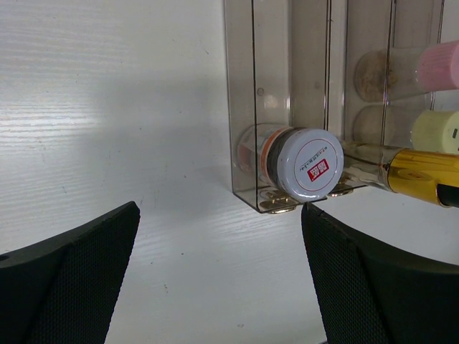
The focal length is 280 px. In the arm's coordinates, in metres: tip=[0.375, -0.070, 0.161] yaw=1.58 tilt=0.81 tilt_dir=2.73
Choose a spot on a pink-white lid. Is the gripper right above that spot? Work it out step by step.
Pink-white lid: at (439, 61)
Spot straight below the gripper: (166, 169)
Gap right in the picture ≈ 0.244 m
Gap up in the picture ≈ 0.106 m
Picture right, in the arm's axes = (cos(yaw), sin(yaw)) = (cos(1.58), sin(1.58)) = (-0.009, 1.000)
Picture up, in the arm's axes = (-sin(yaw), cos(yaw)) = (-1.000, -0.009)
Move = gap right × picture right + gap up × picture up = 0.244 × (-0.009, 1.000) + 0.106 × (-1.000, -0.009) = (-0.108, 0.243) m
Goal = tip + move = (0.375, -0.070) + (-0.108, 0.243) = (0.267, 0.173) m
Length of the move = √((-0.108)² + 0.243²) = 0.266 m
Lined up (within 0.02 m)? 0.266 ≥ 0.02, so no
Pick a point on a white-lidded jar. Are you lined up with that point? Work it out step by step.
White-lidded jar: at (297, 160)
Spot straight below the gripper: (166, 169)
Gap right in the picture ≈ 0.087 m
Gap up in the picture ≈ 0.015 m
Picture right, in the arm's axes = (cos(yaw), sin(yaw)) = (cos(1.58), sin(1.58)) = (-0.009, 1.000)
Picture up, in the arm's axes = (-sin(yaw), cos(yaw)) = (-1.000, -0.009)
Move = gap right × picture right + gap up × picture up = 0.087 × (-0.009, 1.000) + 0.015 × (-1.000, -0.009) = (-0.016, 0.087) m
Goal = tip + move = (0.375, -0.070) + (-0.016, 0.087) = (0.359, 0.017) m
Length of the move = √((-0.016)² + 0.087²) = 0.088 m
Lined up (within 0.02 m)? 0.088 ≥ 0.02, so no
